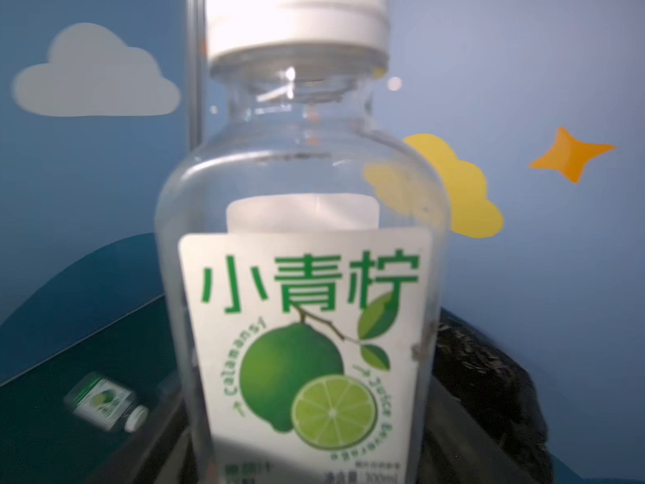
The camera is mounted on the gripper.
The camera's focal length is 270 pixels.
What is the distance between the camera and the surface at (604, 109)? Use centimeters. 34.1
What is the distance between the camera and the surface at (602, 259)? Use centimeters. 39.7
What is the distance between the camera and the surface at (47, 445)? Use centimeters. 50.3
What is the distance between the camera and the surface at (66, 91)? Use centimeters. 45.9
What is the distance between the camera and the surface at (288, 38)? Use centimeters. 5.1
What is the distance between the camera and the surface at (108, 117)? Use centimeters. 52.8
